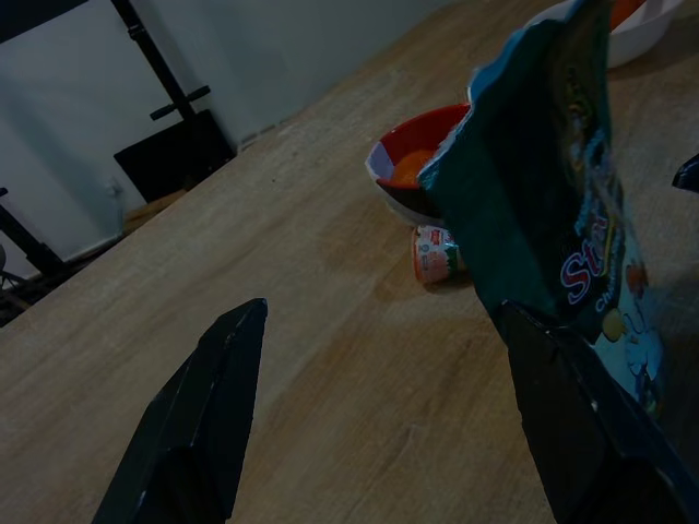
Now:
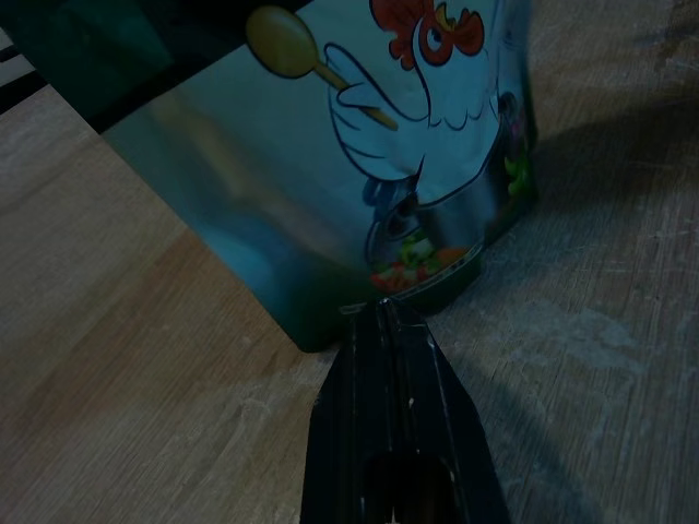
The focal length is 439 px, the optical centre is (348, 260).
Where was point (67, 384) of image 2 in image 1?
[298, 403]
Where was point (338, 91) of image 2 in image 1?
moved
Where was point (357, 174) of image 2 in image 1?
moved
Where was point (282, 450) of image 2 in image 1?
[443, 454]
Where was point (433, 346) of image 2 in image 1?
on the gripper
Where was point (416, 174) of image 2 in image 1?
moved
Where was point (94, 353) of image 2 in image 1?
[311, 385]
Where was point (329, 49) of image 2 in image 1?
moved
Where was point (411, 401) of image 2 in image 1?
on the gripper
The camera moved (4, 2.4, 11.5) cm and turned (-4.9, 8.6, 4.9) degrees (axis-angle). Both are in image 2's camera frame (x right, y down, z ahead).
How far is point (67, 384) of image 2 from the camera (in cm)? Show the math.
In image 1: (298, 403)
Lens distortion: small
Corrected for the turn = (298, 403) rotated by (4.9, -8.6, -4.9) degrees = (243, 372)
Shift in x = 243 - 67 = 176 px
Pixels from centre = 243 - 348 = -105 px
Depth = (focal length * move right - pixels from centre * move ahead) / shift = (439 * 4 - (-105) * 11.5) / 176 = (1756 - (-1207.5)) / 176 = 2963.5 / 176 = 16.8 cm
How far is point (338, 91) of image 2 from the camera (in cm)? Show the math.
In image 1: it moved, so can't triangulate
Depth ~ 8.8 cm
